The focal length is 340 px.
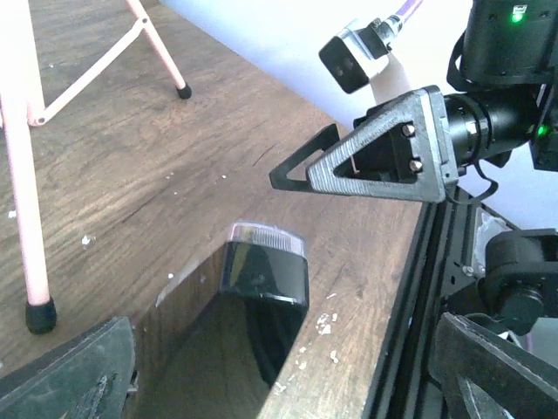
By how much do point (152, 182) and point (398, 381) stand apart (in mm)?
348

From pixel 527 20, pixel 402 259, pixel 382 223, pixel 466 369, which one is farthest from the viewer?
pixel 382 223

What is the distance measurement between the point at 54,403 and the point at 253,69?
64.8 centimetres

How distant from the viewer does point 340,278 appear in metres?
0.41

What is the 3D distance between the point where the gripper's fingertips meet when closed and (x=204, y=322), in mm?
54

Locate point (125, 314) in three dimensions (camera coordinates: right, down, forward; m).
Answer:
(-0.136, 0.089, 0.295)

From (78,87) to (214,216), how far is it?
0.626 ft

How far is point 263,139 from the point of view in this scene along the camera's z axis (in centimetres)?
51.9

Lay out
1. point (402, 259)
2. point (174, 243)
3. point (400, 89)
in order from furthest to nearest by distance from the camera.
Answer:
point (402, 259)
point (174, 243)
point (400, 89)

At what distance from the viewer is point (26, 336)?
259 millimetres

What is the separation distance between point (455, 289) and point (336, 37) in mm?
378

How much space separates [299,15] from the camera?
0.61 metres

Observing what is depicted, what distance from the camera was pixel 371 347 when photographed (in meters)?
0.37

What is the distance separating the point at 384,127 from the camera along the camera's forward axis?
19.8 centimetres

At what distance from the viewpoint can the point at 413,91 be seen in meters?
0.20

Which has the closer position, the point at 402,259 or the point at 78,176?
the point at 78,176

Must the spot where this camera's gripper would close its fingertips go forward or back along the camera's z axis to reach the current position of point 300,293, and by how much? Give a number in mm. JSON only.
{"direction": "forward", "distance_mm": 41}

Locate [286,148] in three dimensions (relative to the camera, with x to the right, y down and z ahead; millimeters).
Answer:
(6, -98, 527)

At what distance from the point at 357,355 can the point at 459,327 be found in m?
0.30

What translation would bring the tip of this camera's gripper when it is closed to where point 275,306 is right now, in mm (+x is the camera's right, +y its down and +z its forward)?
(-3, 2, 37)

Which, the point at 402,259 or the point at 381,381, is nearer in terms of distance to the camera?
the point at 381,381

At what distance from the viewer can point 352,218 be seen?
48.6cm

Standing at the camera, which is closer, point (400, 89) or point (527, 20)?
point (527, 20)

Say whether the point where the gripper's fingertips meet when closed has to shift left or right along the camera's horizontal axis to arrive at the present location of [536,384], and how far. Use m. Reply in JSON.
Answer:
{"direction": "right", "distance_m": 0.043}

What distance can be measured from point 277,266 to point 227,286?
22mm

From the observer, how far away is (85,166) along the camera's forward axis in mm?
370

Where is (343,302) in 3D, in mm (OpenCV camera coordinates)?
(71, 103, 392)
